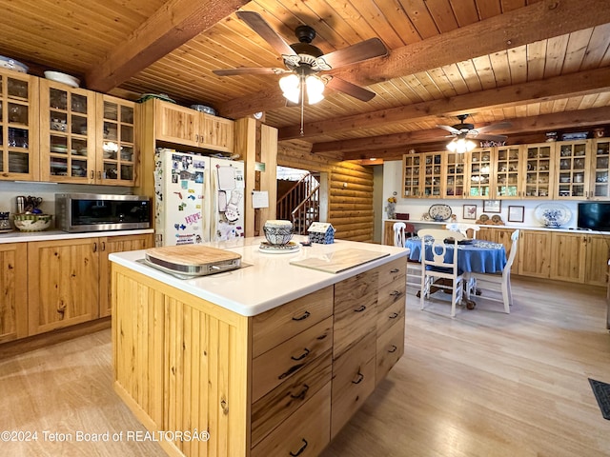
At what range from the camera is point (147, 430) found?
1.61 m

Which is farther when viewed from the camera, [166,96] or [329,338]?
[166,96]

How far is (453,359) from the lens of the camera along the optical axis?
2.43 m

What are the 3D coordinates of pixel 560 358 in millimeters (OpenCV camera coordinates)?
(2091, 1063, 2455)

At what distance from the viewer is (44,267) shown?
2473 mm

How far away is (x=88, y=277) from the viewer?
272 cm

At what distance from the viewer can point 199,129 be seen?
3.51m

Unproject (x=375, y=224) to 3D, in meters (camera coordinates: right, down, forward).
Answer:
(2.21, -0.14, 9.48)

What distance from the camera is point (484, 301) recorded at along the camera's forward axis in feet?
12.7

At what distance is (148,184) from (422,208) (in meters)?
5.46

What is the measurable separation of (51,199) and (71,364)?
5.47 ft

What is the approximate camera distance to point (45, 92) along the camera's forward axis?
8.59ft

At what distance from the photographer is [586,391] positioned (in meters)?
2.01

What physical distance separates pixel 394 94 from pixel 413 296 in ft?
8.60

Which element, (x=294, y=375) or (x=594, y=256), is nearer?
(x=294, y=375)

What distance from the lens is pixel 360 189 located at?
8.68m

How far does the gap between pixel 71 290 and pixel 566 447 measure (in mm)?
3606

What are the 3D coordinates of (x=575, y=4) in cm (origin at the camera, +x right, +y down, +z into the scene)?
(162, -135, 180)

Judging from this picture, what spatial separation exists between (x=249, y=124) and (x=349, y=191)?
476 cm

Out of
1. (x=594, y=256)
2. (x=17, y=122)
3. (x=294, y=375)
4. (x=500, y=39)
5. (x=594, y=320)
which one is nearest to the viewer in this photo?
(x=294, y=375)

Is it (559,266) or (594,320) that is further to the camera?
(559,266)

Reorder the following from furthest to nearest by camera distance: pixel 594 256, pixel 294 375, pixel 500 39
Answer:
pixel 594 256, pixel 500 39, pixel 294 375

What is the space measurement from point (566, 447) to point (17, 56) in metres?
4.91
